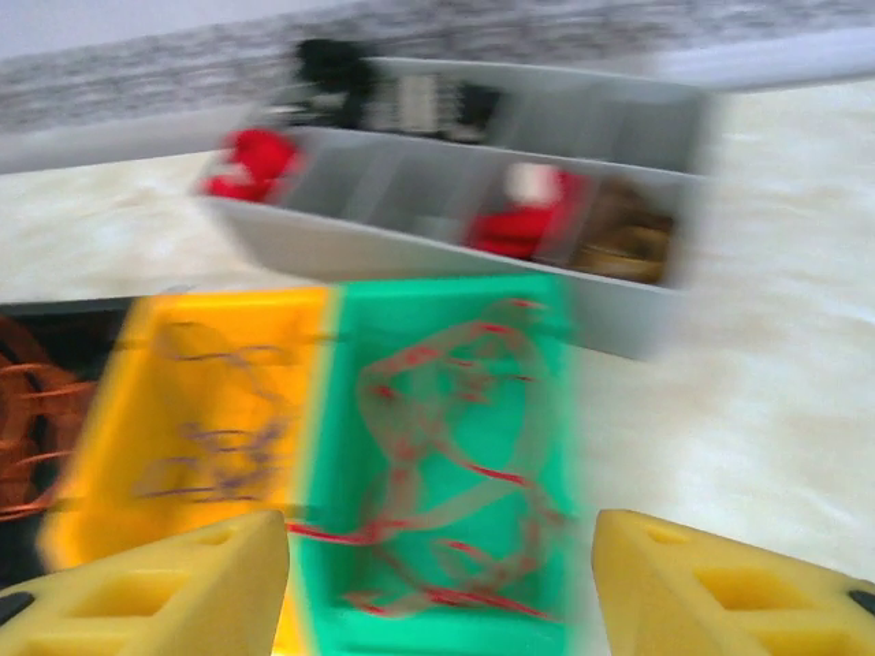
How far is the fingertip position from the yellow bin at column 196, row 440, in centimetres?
29.1 centimetres
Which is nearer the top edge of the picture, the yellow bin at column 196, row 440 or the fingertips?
The yellow bin at column 196, row 440
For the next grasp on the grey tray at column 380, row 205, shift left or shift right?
Left
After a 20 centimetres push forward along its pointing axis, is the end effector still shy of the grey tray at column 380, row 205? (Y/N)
Y
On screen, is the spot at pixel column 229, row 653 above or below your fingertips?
Below
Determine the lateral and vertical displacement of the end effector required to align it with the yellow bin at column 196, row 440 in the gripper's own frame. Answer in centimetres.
Left: 15.3 centimetres / down: 13.6 centimetres
